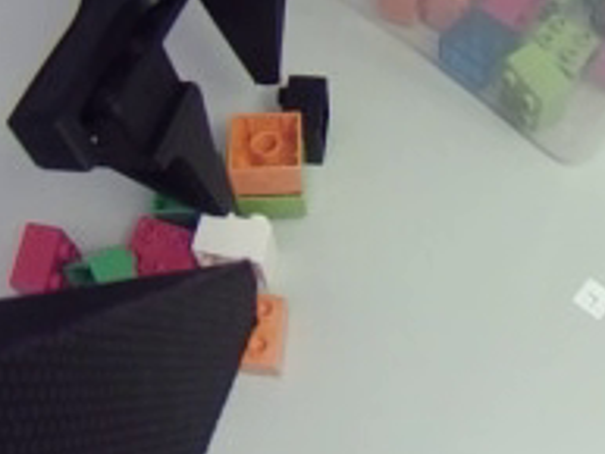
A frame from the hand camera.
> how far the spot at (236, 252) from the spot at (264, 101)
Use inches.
Close to 4.1 in.
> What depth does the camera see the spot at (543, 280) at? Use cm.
Looks like 32.0 cm.
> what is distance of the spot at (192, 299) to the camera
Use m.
I'd estimate 0.093 m.
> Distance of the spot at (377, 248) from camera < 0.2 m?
no
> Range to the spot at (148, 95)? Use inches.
Roughly 8.1 in.
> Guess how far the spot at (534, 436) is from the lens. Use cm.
Somewhere near 28.9 cm.
